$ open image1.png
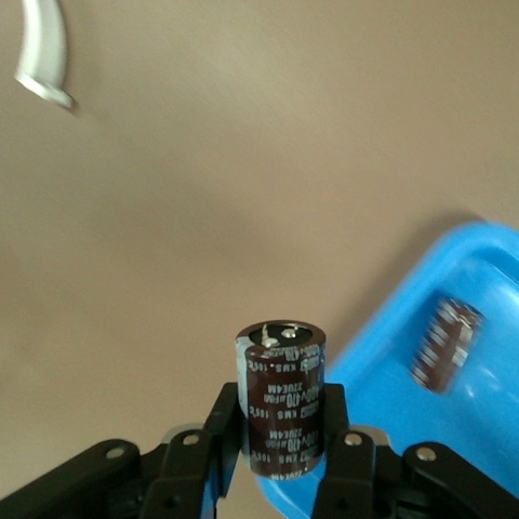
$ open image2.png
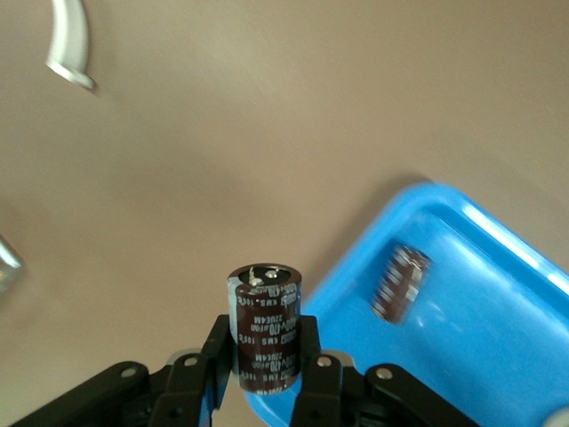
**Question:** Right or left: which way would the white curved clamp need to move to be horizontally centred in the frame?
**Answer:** right

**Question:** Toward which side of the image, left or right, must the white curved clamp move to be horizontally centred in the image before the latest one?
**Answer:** right

